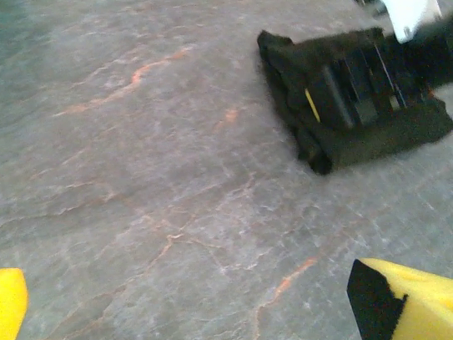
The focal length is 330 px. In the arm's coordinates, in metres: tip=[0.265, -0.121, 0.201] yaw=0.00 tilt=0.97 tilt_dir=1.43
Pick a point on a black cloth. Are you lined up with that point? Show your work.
Black cloth: at (292, 65)
Where the gripper would land, going straight down: (139, 313)
Offset right in the image ≈ 0.149 m
Offset up in the image ≈ 0.245 m
Image right, in the arm's axes = (cos(yaw), sin(yaw)) = (cos(0.00), sin(0.00)) = (1.000, 0.000)
Image up, in the arm's axes = (-sin(yaw), cos(yaw)) = (0.000, 1.000)
Move = offset right × image right + offset up × image up = 0.149 × (1.000, 0.000) + 0.245 × (0.000, 1.000) = (0.149, 0.245) m
Target = tip + move = (0.265, -0.121) + (0.149, 0.245) = (0.414, 0.124) m
Length of the move = √(0.149² + 0.245²) = 0.287 m
Lined up (within 0.02 m)? 0.287 ≥ 0.02, so no
